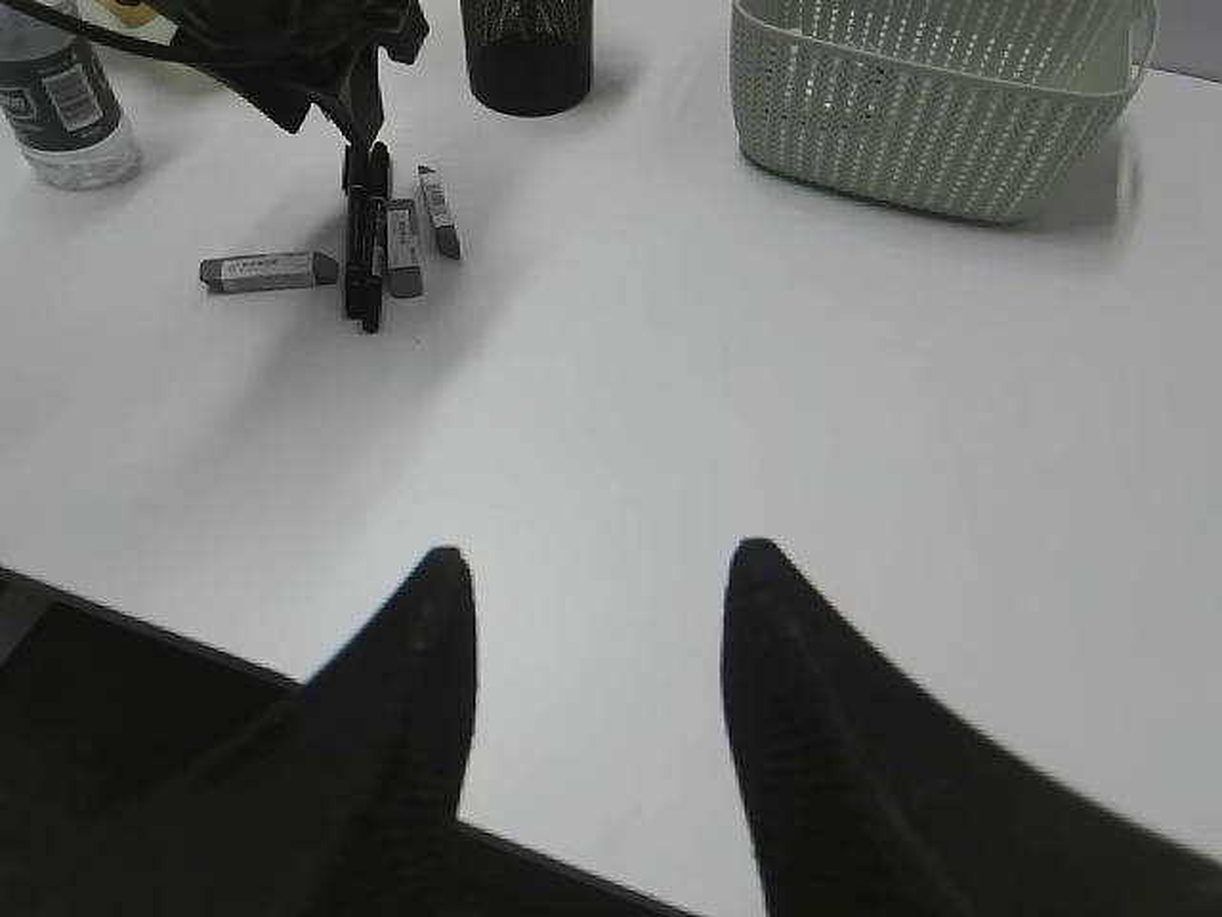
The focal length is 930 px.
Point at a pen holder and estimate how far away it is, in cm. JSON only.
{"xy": [526, 46], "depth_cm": 52.5}
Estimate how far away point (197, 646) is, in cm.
34.9
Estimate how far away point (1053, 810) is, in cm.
6.6
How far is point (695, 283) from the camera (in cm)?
47.1
